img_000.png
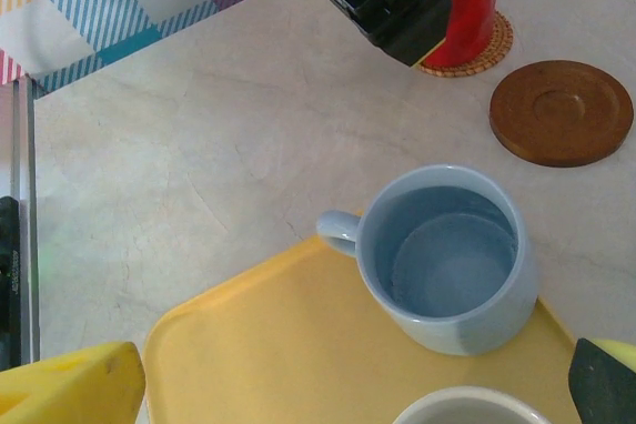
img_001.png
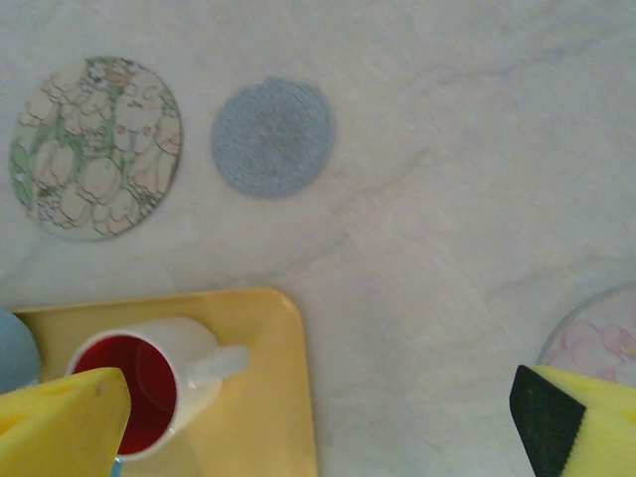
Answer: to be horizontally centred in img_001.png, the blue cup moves right.
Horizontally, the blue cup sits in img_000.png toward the right.
